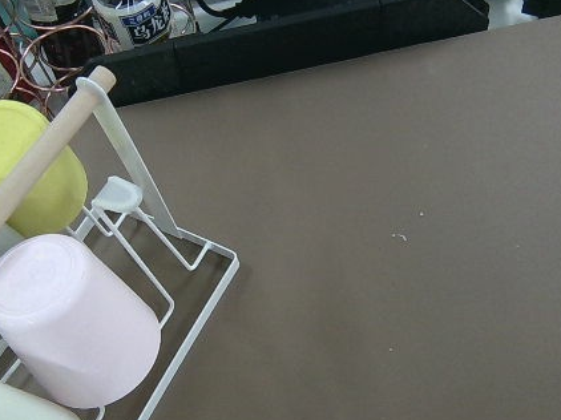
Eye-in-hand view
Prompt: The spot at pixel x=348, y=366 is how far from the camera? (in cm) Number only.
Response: 42.7

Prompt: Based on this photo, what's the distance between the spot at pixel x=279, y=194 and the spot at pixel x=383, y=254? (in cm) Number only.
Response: 9.9

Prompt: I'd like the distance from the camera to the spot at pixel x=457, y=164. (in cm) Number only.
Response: 50.7

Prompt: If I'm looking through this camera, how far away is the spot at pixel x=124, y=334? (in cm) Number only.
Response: 33.0

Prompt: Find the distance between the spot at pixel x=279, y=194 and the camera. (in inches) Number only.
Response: 20.0

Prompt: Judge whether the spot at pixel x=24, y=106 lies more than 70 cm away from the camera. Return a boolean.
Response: false

